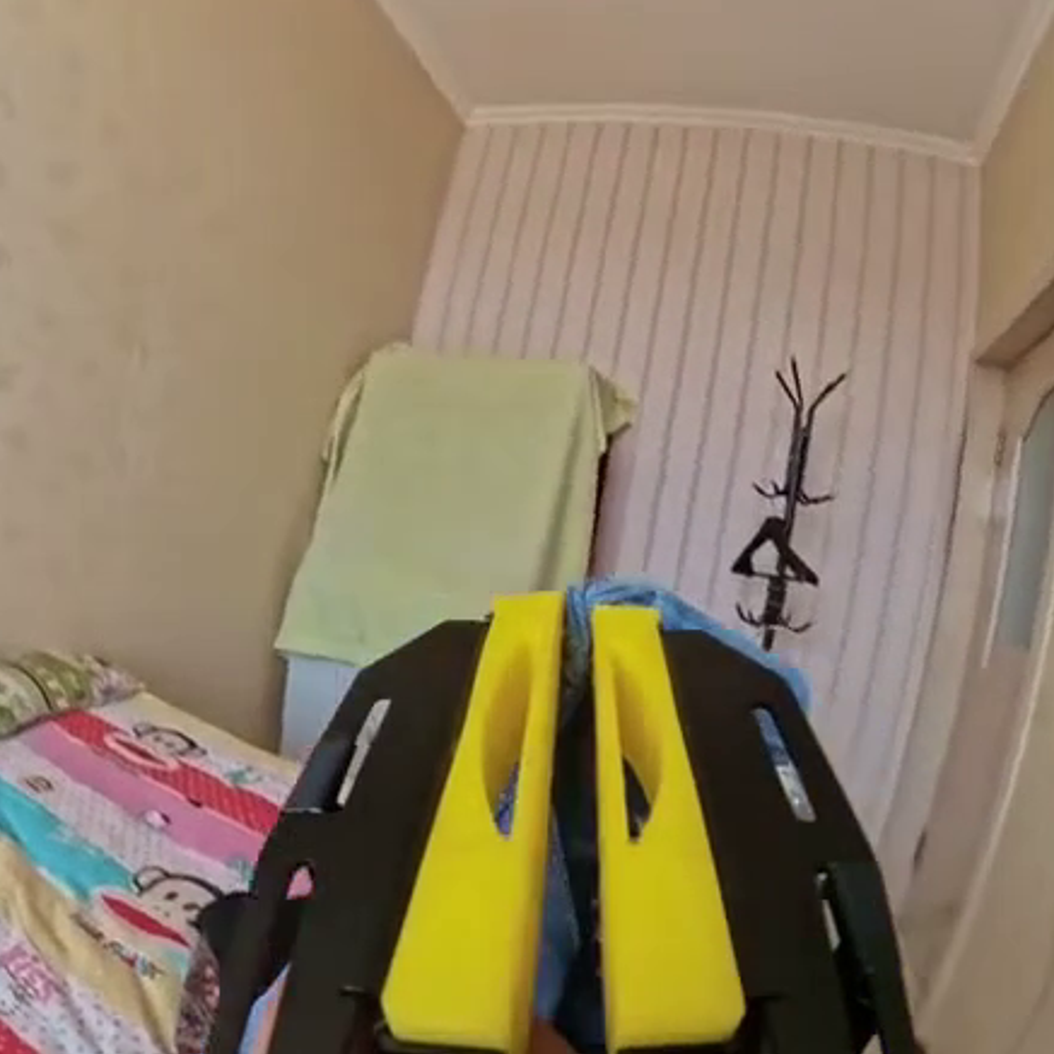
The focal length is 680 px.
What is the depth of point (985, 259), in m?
2.132
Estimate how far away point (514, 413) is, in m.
2.323
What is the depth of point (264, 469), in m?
2.153
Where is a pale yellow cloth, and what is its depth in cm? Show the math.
Position in the image: (459, 490)
Endpoints: (326, 481), (590, 548)
Apparent size = sqrt((590 - 326)**2 + (548 - 481)**2) = 272 px
True size ~ 99.9 cm
Depth = focal length * true size / apparent size = 680 * 99.9 / 272 = 249.8 cm
